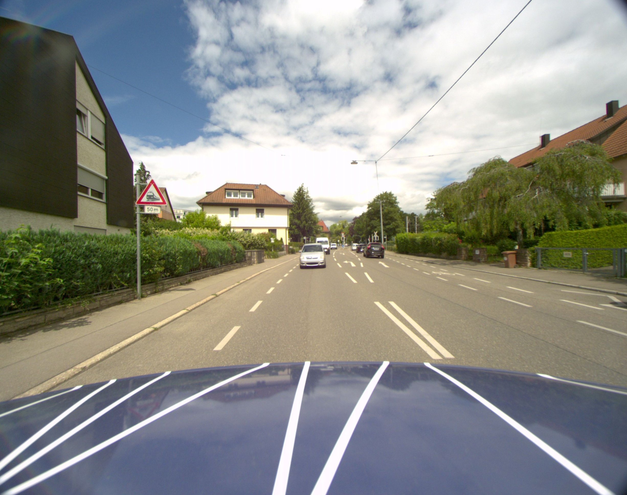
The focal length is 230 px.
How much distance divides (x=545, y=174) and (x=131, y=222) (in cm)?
2389

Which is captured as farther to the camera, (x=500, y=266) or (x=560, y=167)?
(x=500, y=266)

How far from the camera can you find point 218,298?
7.21 meters

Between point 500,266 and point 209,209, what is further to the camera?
point 209,209

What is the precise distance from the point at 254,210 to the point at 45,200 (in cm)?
2386

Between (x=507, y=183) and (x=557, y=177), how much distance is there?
1931mm

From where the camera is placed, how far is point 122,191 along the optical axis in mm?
13339

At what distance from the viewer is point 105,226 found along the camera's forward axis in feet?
38.8

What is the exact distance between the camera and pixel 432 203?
6461 cm

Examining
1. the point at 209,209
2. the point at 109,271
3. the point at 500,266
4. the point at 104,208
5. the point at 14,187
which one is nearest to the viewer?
the point at 109,271

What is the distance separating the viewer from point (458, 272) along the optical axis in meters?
13.6

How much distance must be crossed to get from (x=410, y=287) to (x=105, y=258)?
9.31m

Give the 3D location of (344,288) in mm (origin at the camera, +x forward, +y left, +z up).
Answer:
(8445, -1084, -1494)

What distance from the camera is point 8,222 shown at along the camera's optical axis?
6.95 metres

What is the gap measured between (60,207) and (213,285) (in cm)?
652

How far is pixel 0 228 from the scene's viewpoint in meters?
6.73

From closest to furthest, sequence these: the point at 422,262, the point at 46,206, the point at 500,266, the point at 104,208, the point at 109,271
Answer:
1. the point at 109,271
2. the point at 46,206
3. the point at 104,208
4. the point at 500,266
5. the point at 422,262

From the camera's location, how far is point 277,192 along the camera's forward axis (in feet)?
115

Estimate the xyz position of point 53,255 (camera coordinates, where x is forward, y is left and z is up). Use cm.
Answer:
(450, 518, -17)

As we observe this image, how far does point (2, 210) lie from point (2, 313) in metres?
5.78

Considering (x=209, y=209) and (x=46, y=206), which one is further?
(x=209, y=209)

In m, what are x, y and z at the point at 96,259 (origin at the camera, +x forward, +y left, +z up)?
(5.35, 5.12, -0.28)

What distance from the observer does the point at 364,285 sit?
901 centimetres
